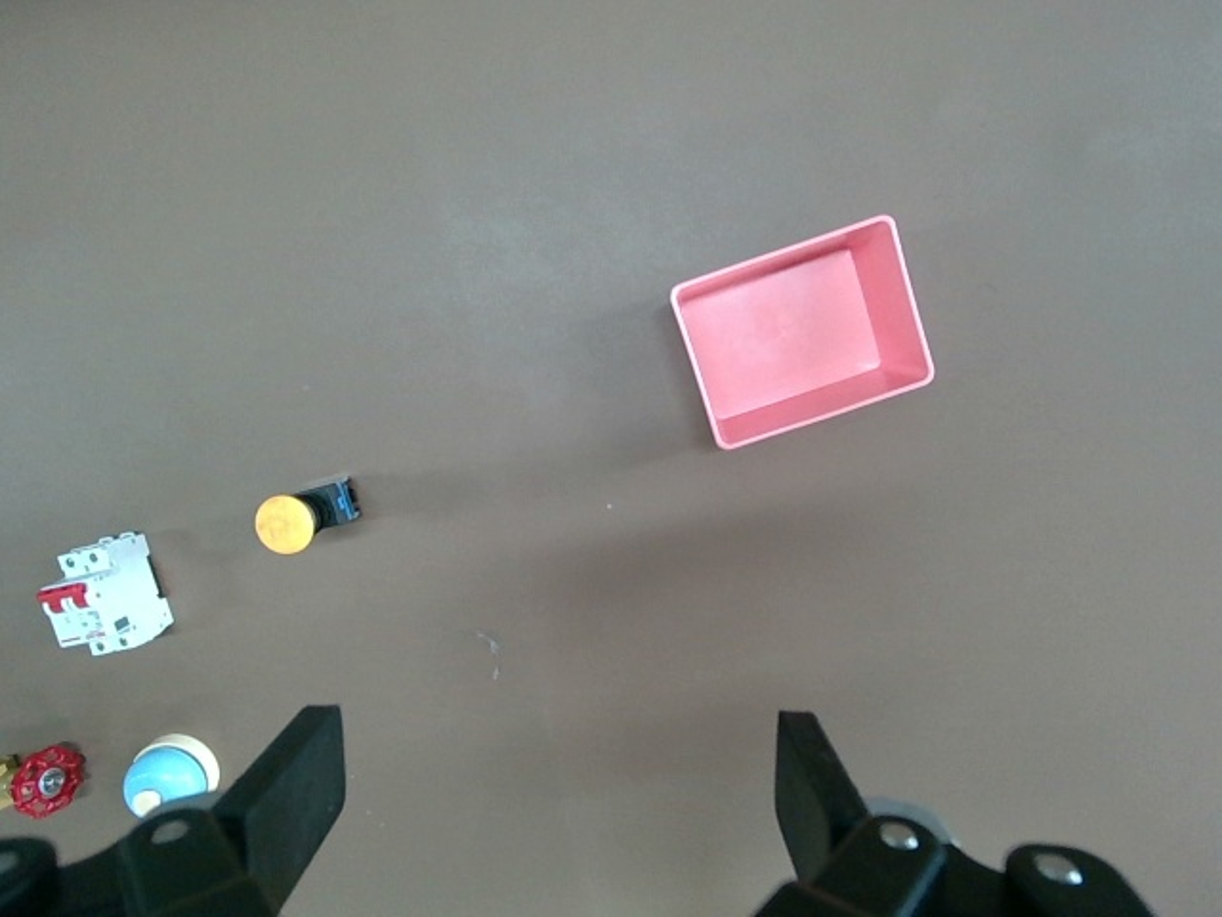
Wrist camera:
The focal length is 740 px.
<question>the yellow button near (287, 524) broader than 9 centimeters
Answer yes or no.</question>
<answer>No</answer>
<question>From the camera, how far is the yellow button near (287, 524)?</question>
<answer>47.5 centimeters</answer>
